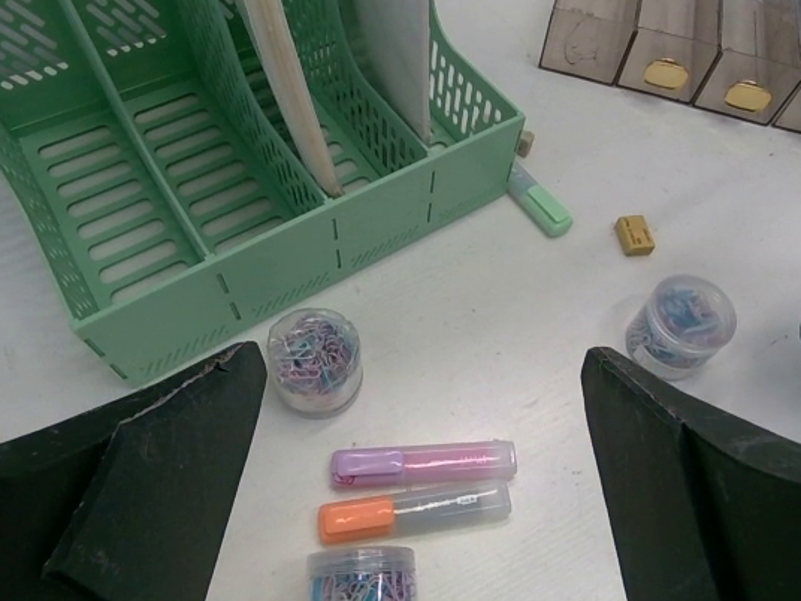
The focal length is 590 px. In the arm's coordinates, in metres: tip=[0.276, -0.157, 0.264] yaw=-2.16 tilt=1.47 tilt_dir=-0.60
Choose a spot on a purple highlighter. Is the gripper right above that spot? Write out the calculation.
Purple highlighter: at (423, 462)
Going straight down, the gripper lands at: (395, 545)
Offset right in the image ≈ 0.015 m
Offset up in the image ≈ 0.046 m
Image right, in the arm's axes = (cos(yaw), sin(yaw)) = (cos(-2.16), sin(-2.16)) = (-0.556, -0.831)
Image up, in the arm's axes = (-sin(yaw), cos(yaw)) = (0.831, -0.556)
Move = offset right × image right + offset up × image up = 0.015 × (-0.556, -0.831) + 0.046 × (0.831, -0.556) = (0.030, -0.038) m
Goal = tip + move = (0.276, -0.157) + (0.030, -0.038) = (0.306, -0.195) m
Length of the move = √(0.030² + (-0.038)²) = 0.048 m
Lined up (within 0.02 m)? 0.048 ≥ 0.02, so no
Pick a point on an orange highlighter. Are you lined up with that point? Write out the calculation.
Orange highlighter: at (417, 512)
Going straight down, the gripper lands at: (395, 545)
Offset right in the image ≈ 0.013 m
Offset up in the image ≈ 0.017 m
Image right, in the arm's axes = (cos(yaw), sin(yaw)) = (cos(-2.16), sin(-2.16)) = (-0.556, -0.831)
Image up, in the arm's axes = (-sin(yaw), cos(yaw)) = (0.831, -0.556)
Move = offset right × image right + offset up × image up = 0.013 × (-0.556, -0.831) + 0.017 × (0.831, -0.556) = (0.007, -0.020) m
Goal = tip + move = (0.276, -0.157) + (0.007, -0.020) = (0.283, -0.177) m
Length of the move = √(0.007² + (-0.020)²) = 0.021 m
Lined up (within 0.02 m)? 0.021 ≥ 0.02, so no
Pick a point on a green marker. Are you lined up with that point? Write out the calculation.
Green marker: at (540, 207)
Going straight down, the gripper lands at: (395, 545)
Offset right in the image ≈ 0.105 m
Offset up in the image ≈ 0.258 m
Image right, in the arm's axes = (cos(yaw), sin(yaw)) = (cos(-2.16), sin(-2.16)) = (-0.556, -0.831)
Image up, in the arm's axes = (-sin(yaw), cos(yaw)) = (0.831, -0.556)
Move = offset right × image right + offset up × image up = 0.105 × (-0.556, -0.831) + 0.258 × (0.831, -0.556) = (0.156, -0.231) m
Goal = tip + move = (0.276, -0.157) + (0.156, -0.231) = (0.432, -0.388) m
Length of the move = √(0.156² + (-0.231)²) = 0.279 m
Lined up (within 0.02 m)? 0.279 ≥ 0.02, so no
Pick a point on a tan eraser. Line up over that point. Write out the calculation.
Tan eraser: at (634, 236)
Going straight down, the gripper lands at: (395, 545)
Offset right in the image ≈ 0.181 m
Offset up in the image ≈ 0.235 m
Image right, in the arm's axes = (cos(yaw), sin(yaw)) = (cos(-2.16), sin(-2.16)) = (-0.556, -0.831)
Image up, in the arm's axes = (-sin(yaw), cos(yaw)) = (0.831, -0.556)
Move = offset right × image right + offset up × image up = 0.181 × (-0.556, -0.831) + 0.235 × (0.831, -0.556) = (0.095, -0.281) m
Goal = tip + move = (0.276, -0.157) + (0.095, -0.281) = (0.371, -0.438) m
Length of the move = √(0.095² + (-0.281)²) = 0.297 m
Lined up already (within 0.02 m)? 0.297 ≥ 0.02, so no
